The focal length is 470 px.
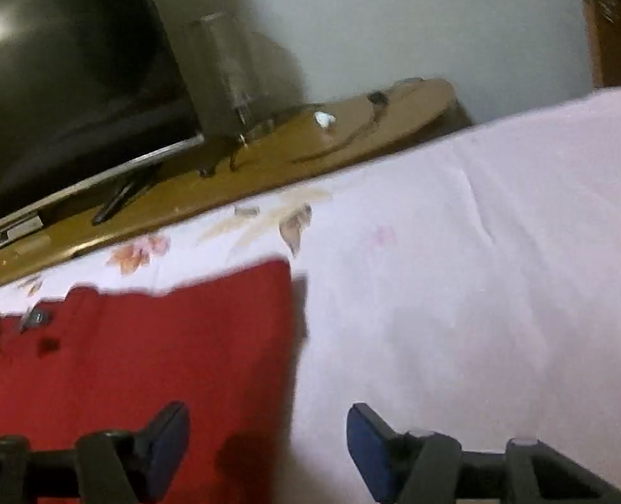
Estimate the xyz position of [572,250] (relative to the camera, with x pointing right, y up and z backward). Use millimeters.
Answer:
(154, 4, -251)

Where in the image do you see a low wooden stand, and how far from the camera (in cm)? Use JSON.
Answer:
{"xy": [282, 156], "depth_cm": 79.8}

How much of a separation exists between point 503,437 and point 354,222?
0.205 metres

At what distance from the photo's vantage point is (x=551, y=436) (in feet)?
0.518

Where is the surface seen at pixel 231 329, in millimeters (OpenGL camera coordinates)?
(-44, -43, -262)

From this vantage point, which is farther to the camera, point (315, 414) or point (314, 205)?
point (314, 205)

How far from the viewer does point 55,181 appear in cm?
83.8

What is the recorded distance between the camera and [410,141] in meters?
0.757

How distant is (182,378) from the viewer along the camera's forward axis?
0.236 metres

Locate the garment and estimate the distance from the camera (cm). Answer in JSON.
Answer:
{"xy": [129, 353], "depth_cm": 26.8}

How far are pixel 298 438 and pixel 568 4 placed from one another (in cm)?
125.7

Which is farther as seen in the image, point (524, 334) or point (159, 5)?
point (159, 5)

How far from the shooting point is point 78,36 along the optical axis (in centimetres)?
71.3

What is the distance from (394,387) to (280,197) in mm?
248

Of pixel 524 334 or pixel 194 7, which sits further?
pixel 194 7

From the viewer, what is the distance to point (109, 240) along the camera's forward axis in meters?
0.729

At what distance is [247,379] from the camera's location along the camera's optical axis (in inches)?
8.78

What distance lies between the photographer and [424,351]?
21.6 centimetres

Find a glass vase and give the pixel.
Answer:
(224,73)

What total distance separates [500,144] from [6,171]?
2.873ft
